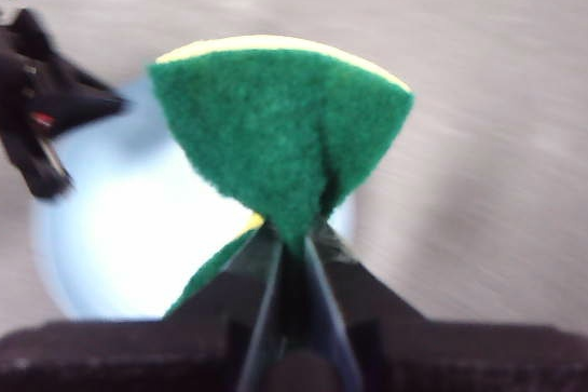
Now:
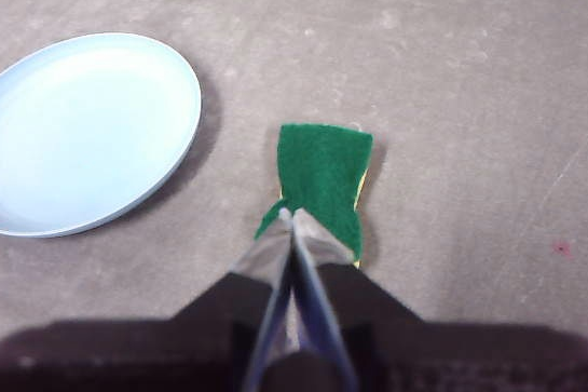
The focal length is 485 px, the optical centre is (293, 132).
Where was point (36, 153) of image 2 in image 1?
[145, 213]
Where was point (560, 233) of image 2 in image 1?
out of view
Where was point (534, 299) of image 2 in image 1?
out of view
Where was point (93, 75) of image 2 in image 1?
hidden
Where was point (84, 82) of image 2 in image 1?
hidden
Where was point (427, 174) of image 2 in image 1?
hidden
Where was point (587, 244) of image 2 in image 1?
out of view
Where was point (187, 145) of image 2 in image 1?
hidden
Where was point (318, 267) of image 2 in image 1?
on the gripper
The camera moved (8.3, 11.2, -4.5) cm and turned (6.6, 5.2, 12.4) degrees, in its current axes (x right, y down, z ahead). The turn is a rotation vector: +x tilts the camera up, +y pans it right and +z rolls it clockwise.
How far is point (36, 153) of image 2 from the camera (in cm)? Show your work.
Same point in image 1: (145, 213)
Lens distortion: small
With the camera's turn undone = (145, 213) rotated by (-6.6, -5.2, -12.4) degrees = (119, 312)
Parallax in y = 312 - 153 = 159 px
Pixels from centre = 312 - 132 = 180 px
Depth = (focal length * move down - pixels from centre * move ahead) / parallax = (485 * 11.2 - 180 * (-4.5)) / 159 = (5432 - (-810)) / 159 = 6242 / 159 = 39.3 cm
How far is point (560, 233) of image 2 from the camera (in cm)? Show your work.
Same point in image 1: out of view, so can't triangulate
Estimated depth: about 32.0 cm
